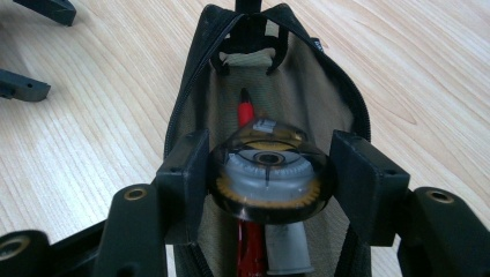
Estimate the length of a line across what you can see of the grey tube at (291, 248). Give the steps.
True size ≈ 2.3 cm
Edge pixels: (267, 250), (307, 247)
Size in pixels = √((307 − 267)² + (250 − 247)²) = 40 px
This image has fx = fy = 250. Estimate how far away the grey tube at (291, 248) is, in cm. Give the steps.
Distance = focal length × true size ÷ size in pixels = 250 × 2.3 ÷ 40 = 14.4 cm
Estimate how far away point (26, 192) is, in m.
0.168
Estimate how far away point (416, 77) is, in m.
0.217
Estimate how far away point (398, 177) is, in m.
0.068
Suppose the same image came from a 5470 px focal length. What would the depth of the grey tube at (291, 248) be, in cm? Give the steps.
Distance = focal length × true size ÷ size in pixels = 5470 × 2.3 ÷ 40 = 314.5 cm
